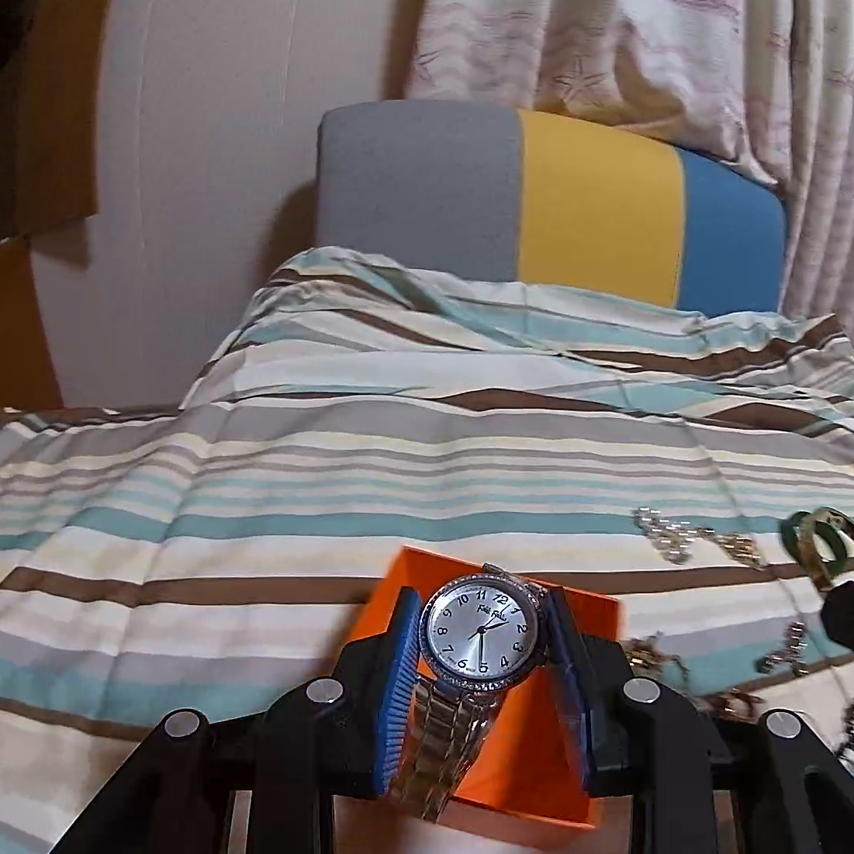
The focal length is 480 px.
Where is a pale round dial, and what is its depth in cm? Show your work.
Pixel: (480, 628)
Edges: (425, 626), (536, 635)
Apparent size = sqrt((536 - 425)^2 + (635 - 626)^2) = 111 px
Actual size ≈ 2.8 cm
Depth = focal length * actual size / apparent size = 480 * 2.8 / 111 = 12.1 cm
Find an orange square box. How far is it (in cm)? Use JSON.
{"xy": [523, 793], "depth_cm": 17.3}
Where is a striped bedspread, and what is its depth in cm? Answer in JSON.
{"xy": [170, 513], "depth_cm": 26.8}
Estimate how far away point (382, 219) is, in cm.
75.4
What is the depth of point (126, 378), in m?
1.117
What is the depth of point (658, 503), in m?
0.351
